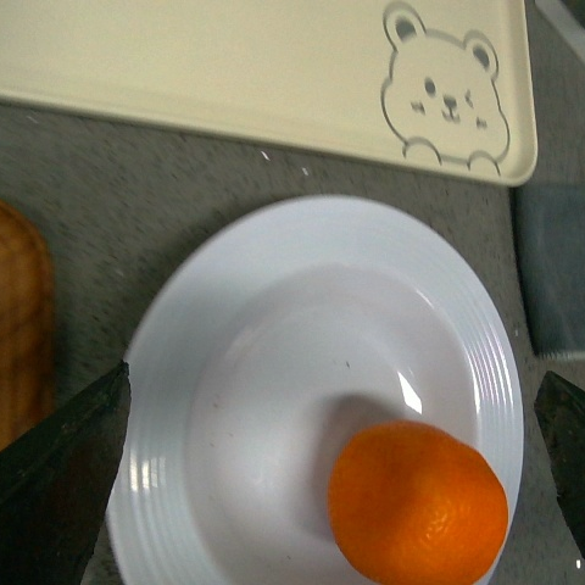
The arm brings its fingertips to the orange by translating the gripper 41 mm to the right, 92 mm down and 39 mm forward.
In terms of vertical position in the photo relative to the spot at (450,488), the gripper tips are further up.
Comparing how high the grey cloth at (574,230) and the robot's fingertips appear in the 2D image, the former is higher.
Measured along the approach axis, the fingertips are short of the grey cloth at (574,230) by 250 mm.
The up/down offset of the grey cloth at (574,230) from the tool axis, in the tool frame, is 65 mm down.
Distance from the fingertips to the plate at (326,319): 142 mm.
